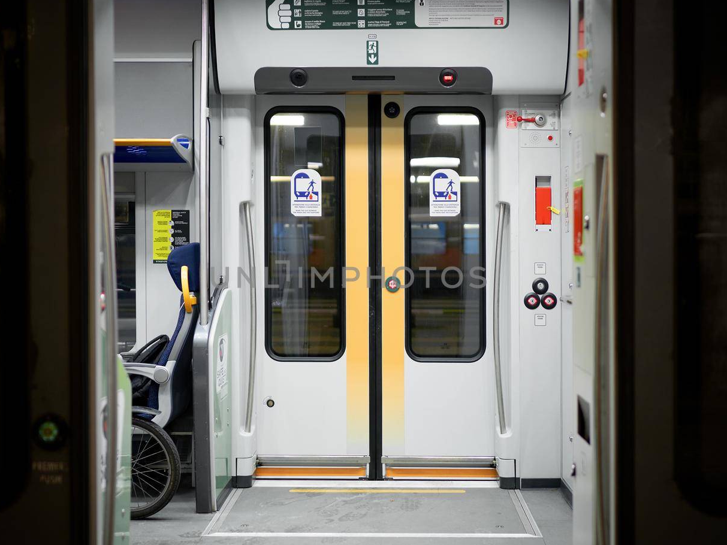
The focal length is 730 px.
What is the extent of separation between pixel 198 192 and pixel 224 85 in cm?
77

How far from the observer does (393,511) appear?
14.8 ft

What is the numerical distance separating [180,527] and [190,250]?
5.41ft

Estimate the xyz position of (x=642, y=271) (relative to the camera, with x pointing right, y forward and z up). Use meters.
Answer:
(0.67, 1.77, 0.00)

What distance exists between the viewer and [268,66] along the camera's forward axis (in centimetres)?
472

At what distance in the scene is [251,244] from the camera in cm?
493

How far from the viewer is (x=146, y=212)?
16.6 feet

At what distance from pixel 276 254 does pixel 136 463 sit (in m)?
1.68

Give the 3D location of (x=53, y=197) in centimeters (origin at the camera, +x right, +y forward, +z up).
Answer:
(-75, 175, 18)

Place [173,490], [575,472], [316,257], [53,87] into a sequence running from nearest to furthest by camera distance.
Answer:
[53,87] < [575,472] < [173,490] < [316,257]

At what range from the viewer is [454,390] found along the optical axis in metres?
5.15

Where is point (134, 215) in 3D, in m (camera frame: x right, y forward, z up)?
(-1.60, 5.07, 0.40)

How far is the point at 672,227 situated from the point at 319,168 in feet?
11.8

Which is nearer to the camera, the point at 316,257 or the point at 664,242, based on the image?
the point at 664,242

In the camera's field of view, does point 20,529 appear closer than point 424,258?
Yes

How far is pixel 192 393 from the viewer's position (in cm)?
462

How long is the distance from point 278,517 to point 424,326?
1.64m

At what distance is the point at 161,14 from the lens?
491 centimetres

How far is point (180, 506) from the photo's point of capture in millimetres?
4576

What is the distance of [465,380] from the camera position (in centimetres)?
516

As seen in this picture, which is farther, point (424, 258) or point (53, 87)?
point (424, 258)

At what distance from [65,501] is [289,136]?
3.70 metres

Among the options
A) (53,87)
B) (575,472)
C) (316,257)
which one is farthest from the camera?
(316,257)
